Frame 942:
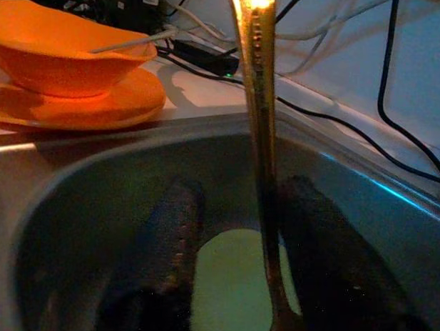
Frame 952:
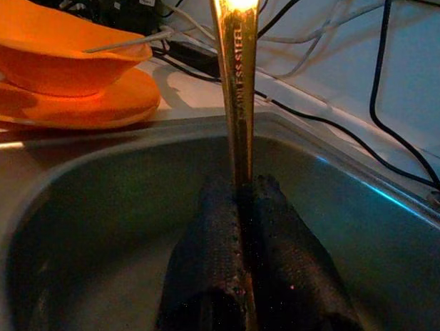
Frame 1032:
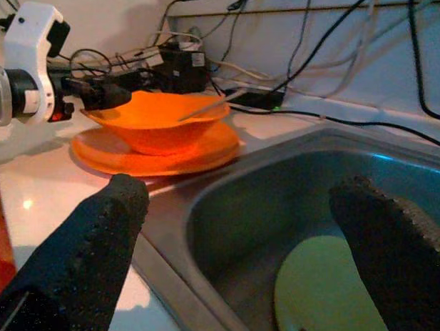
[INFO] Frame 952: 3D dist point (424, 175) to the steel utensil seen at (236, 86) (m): 0.38
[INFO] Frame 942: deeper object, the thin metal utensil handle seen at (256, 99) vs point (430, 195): point (430, 195)
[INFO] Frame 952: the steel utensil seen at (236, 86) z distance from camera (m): 0.08
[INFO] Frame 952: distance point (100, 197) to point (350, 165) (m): 0.29
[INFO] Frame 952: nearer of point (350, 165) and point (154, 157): point (154, 157)
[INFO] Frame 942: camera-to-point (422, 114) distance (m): 0.36
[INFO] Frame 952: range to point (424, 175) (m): 0.36
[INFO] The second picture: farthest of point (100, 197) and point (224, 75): point (100, 197)
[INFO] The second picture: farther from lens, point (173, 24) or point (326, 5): point (173, 24)
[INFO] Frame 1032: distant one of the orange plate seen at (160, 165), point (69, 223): orange plate seen at (160, 165)
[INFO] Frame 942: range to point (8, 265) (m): 0.15
